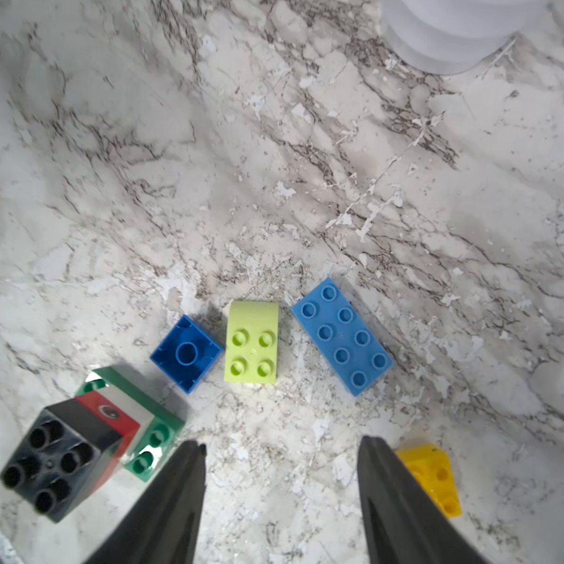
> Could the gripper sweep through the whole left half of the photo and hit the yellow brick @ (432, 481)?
no
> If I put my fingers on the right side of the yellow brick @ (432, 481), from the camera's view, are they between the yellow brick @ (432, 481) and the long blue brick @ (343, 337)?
no
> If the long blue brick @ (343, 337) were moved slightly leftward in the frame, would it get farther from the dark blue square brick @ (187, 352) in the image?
no
